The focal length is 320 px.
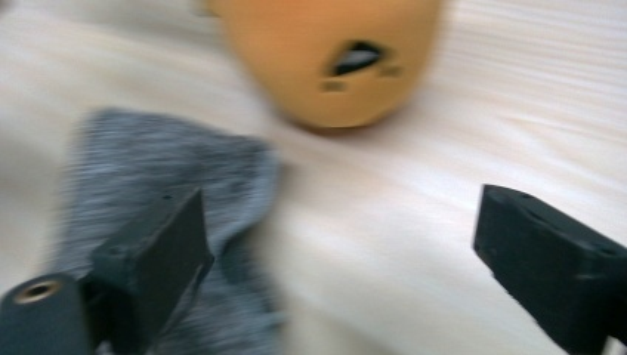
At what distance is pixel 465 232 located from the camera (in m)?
0.160

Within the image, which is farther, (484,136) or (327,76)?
(484,136)

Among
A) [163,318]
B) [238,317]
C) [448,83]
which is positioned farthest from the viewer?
[448,83]

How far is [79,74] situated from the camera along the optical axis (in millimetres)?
270

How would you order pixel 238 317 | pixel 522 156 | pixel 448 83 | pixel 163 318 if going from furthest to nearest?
pixel 448 83 → pixel 522 156 → pixel 238 317 → pixel 163 318

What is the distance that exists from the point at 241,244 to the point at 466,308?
0.111m

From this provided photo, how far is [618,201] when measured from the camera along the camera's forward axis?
0.527 feet

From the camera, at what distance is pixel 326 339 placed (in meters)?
0.142

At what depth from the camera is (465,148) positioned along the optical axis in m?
0.187

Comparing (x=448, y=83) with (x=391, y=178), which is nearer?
(x=391, y=178)

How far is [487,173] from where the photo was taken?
0.177m

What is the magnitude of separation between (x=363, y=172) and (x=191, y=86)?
15.0cm

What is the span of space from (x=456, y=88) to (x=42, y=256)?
0.898 ft

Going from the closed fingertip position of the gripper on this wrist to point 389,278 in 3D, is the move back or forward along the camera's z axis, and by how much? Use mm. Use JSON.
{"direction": "forward", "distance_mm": 40}

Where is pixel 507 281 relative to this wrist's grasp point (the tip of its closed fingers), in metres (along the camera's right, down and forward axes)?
(0.040, 0.018, -0.032)

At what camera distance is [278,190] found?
0.610 ft

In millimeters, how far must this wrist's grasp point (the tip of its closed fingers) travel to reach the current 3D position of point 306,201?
69

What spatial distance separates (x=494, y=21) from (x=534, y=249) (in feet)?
0.781

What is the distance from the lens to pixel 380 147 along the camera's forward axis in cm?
19.4

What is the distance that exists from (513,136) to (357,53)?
0.109 meters

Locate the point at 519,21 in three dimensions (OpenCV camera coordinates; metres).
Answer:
(0.157, -0.119, 0.241)

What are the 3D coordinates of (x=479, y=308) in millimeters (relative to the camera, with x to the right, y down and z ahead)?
(75, 58, 142)

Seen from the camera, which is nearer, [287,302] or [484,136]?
[287,302]

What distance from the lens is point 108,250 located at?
6.1 cm

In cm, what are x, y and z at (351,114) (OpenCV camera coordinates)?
(2.2, -3.5, 17.8)

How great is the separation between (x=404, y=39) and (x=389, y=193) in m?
0.079

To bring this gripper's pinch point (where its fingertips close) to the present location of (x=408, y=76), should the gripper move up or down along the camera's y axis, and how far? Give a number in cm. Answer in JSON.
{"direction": "up", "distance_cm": 6.2}
